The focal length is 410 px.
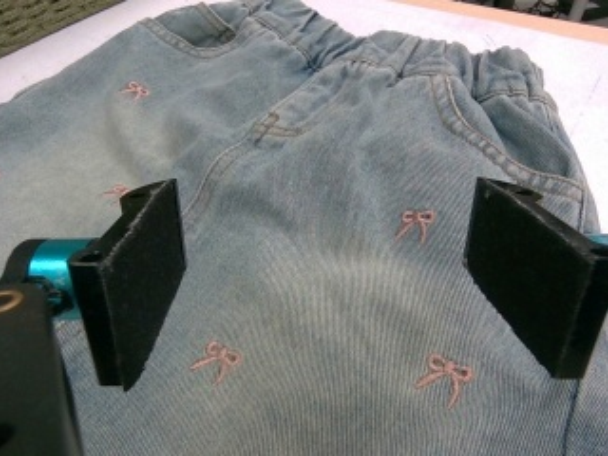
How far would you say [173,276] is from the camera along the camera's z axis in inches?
4.01

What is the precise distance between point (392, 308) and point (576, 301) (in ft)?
0.320

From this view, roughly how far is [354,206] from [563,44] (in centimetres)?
26.1

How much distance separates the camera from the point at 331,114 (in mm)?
222

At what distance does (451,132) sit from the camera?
20.8 cm

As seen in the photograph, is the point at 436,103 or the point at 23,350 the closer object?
the point at 23,350

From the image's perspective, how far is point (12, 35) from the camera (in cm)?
37.1

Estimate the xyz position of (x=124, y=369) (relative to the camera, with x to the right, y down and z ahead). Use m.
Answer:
(-0.034, 0.027, 0.076)

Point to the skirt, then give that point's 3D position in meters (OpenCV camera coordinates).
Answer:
(318, 162), at (0.007, -0.032, 0.200)

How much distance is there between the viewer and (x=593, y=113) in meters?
0.265

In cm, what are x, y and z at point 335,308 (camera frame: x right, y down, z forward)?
(1.3, 3.4, 17.6)

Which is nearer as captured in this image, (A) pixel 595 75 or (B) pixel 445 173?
(B) pixel 445 173

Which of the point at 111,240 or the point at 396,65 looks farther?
the point at 396,65

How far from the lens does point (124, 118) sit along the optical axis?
0.264m

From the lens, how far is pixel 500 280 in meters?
0.097

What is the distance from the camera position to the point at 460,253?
0.174 metres

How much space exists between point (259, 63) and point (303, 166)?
0.101 meters

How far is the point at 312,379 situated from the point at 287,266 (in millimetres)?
51
